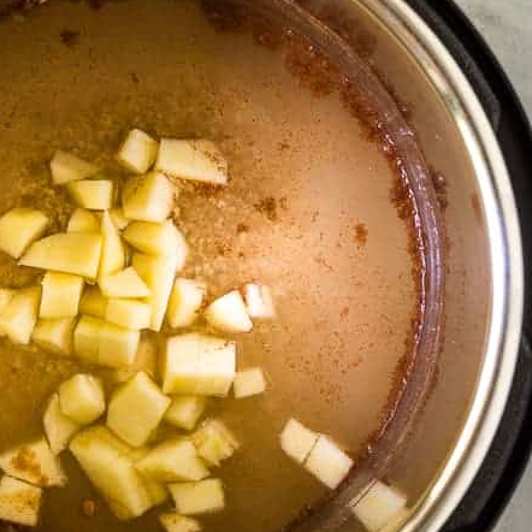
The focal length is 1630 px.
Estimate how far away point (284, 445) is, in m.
0.566
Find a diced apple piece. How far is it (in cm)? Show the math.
Pixel: (111, 471)
Endpoints: (83, 429), (141, 514)
Size in the image = √((141 − 83)² + (514 − 429)²) = 103 px
Physical size ≈ 3.5 cm
Depth = focal length × physical size / size in the image = 1630 × 3.5 / 103 = 55.4 cm
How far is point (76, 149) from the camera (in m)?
0.565
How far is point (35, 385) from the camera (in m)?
0.568
